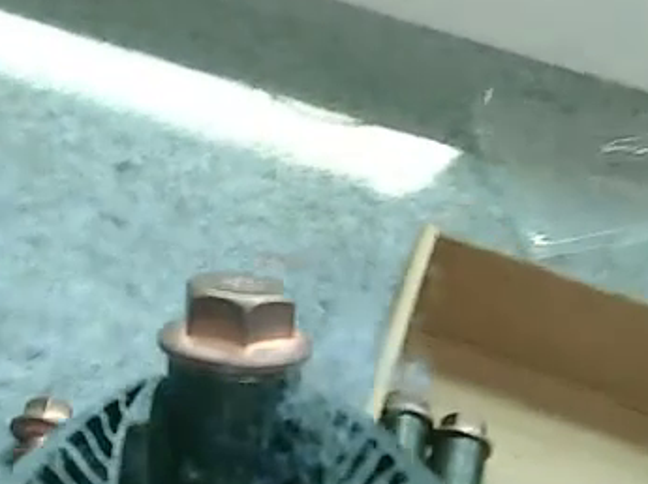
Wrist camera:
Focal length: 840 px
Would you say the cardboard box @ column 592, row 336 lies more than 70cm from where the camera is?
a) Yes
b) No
b

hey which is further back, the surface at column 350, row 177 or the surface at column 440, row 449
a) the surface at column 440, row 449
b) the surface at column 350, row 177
b

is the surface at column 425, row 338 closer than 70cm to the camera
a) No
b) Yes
b

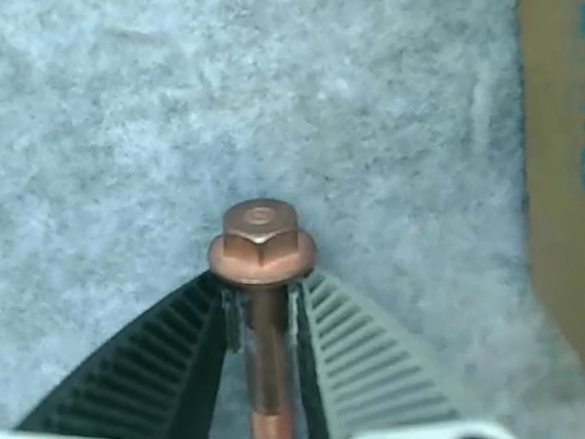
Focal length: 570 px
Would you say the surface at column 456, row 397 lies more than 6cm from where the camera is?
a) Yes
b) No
a

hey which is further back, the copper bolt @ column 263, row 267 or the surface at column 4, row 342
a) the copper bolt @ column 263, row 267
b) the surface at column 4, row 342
b

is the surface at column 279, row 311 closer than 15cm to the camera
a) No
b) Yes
b

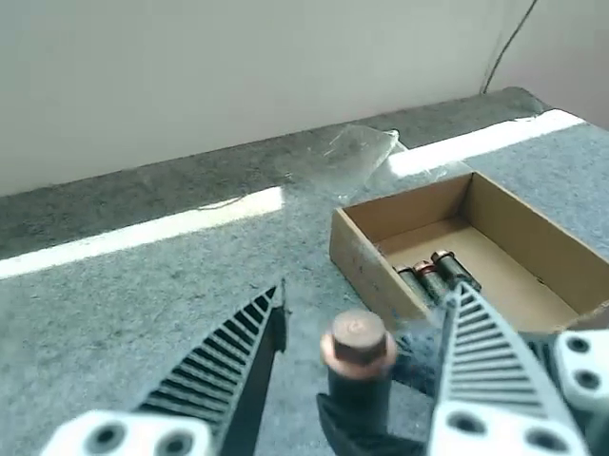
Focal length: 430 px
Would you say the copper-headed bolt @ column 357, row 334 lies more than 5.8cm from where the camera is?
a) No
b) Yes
b

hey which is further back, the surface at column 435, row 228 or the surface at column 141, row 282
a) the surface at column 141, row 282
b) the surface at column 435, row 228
b

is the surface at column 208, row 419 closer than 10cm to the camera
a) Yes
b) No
a

